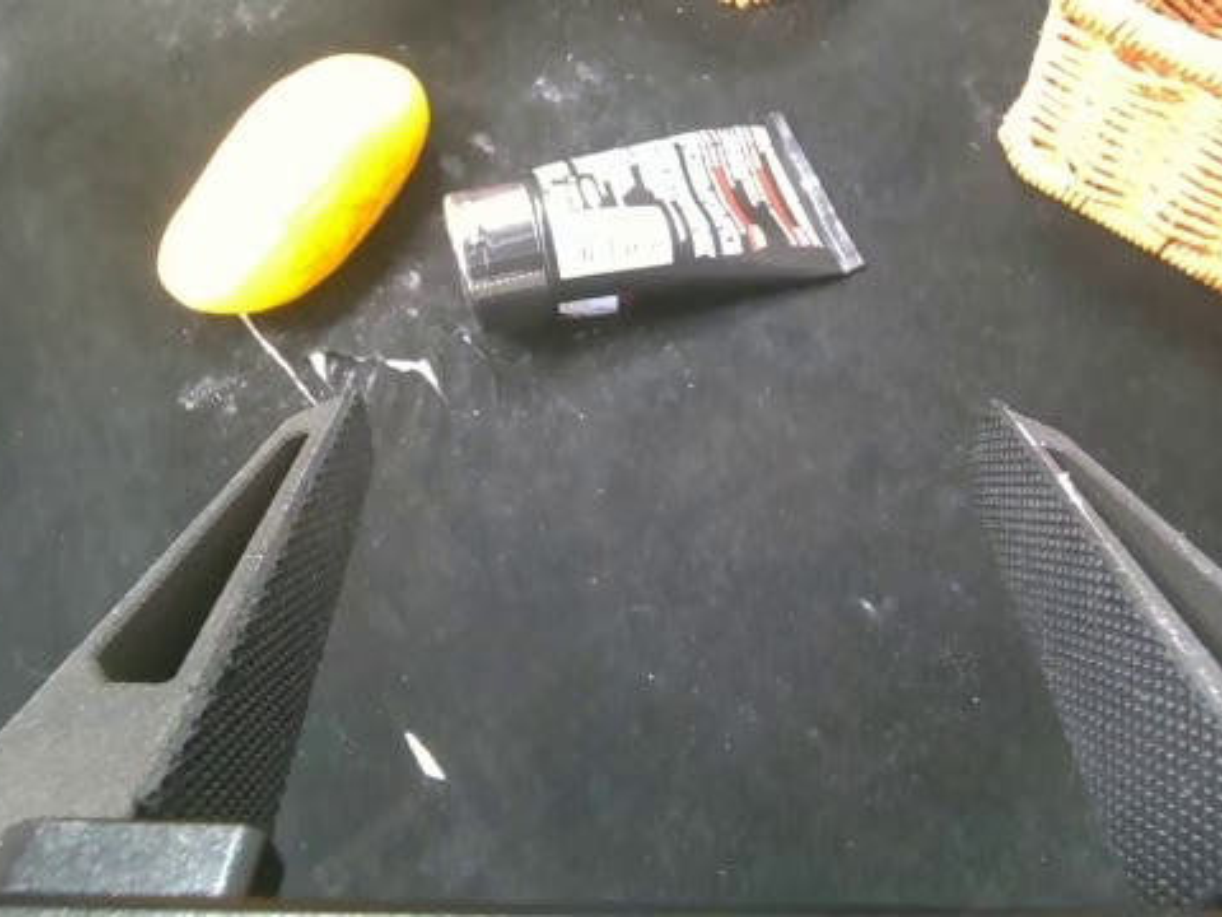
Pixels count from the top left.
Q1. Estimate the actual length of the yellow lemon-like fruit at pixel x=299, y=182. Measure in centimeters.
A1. About 11.6 centimeters

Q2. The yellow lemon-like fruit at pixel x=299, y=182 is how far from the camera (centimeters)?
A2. About 29.4 centimeters

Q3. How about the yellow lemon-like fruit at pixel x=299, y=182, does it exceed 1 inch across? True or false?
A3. True

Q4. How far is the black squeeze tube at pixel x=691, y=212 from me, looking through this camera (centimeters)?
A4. About 26.9 centimeters

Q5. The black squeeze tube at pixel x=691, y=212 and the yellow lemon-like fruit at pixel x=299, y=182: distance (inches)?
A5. About 5.5 inches

